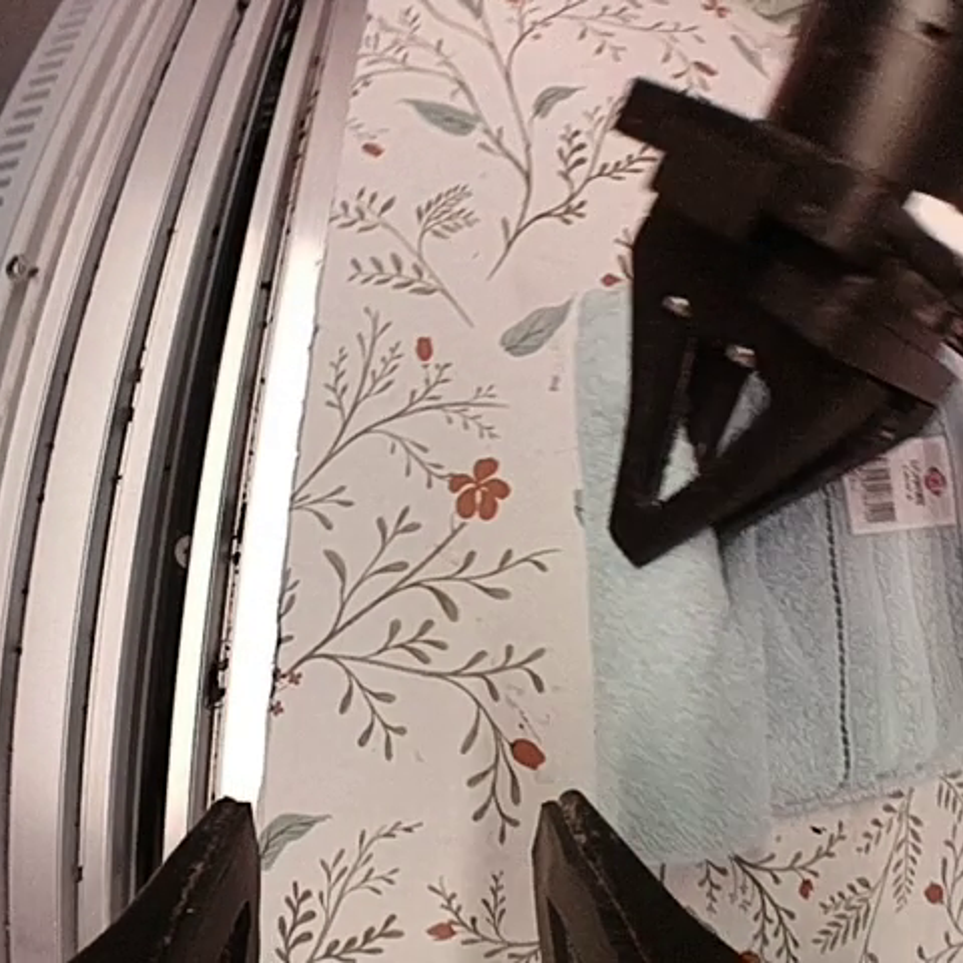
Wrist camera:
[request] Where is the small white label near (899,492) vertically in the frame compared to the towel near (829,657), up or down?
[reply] Up
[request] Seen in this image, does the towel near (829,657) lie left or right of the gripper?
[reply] Right
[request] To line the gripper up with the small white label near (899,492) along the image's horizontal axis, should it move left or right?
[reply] Right
